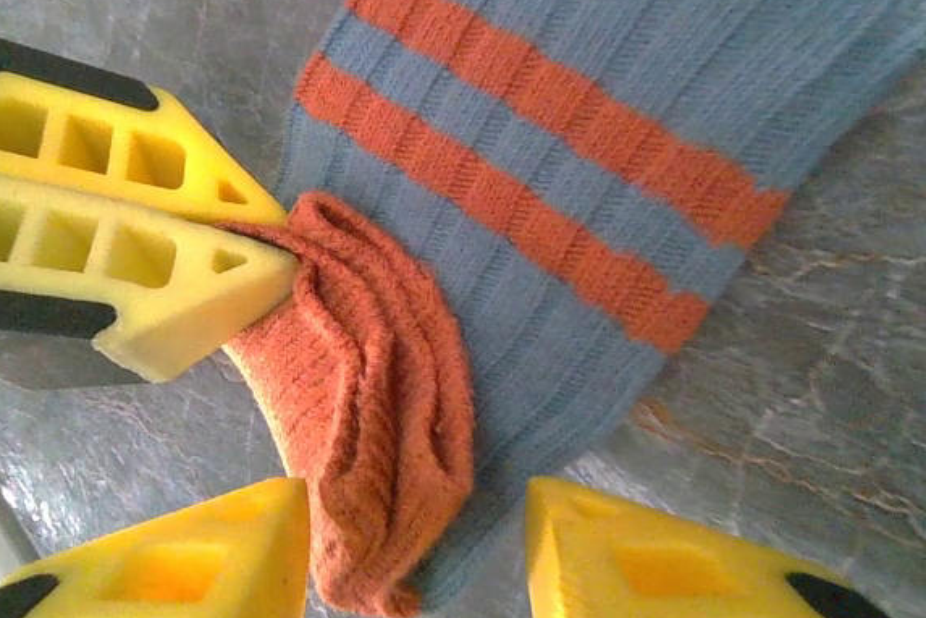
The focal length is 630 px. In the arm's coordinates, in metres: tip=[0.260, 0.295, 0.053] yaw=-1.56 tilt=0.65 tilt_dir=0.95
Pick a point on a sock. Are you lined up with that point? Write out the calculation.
Sock: pixel (576, 89)
Spot straight below the gripper: (476, 463)
Offset right in the image ≈ 0.013 m
Offset up in the image ≈ 0.064 m
Image right, in the arm's axes = (cos(yaw), sin(yaw)) = (cos(-1.56), sin(-1.56)) = (0.011, -1.000)
Image up, in the arm's axes = (-sin(yaw), cos(yaw)) = (1.000, 0.011)
Move = offset right * image right + offset up * image up = 0.013 * (0.011, -1.000) + 0.064 * (1.000, 0.011) = (0.064, -0.012) m
Goal = tip + move = (0.260, 0.295) + (0.064, -0.012) = (0.324, 0.283) m
Length of the move = sqrt(0.064^2 + (-0.012)^2) = 0.065 m
Lined up (within 0.02 m)? 0.065 >= 0.02, so no
